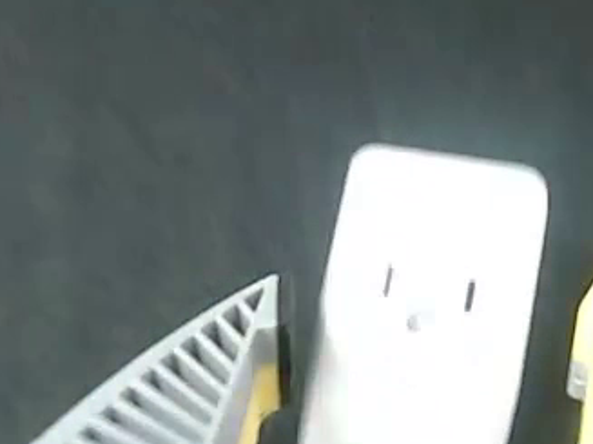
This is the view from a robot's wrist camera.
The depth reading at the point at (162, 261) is 15.6 centimetres.
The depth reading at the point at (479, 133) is 15.6 centimetres.
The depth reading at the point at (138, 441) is 9.7 centimetres.
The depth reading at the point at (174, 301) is 15.4 centimetres.
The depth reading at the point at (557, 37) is 15.9 centimetres.
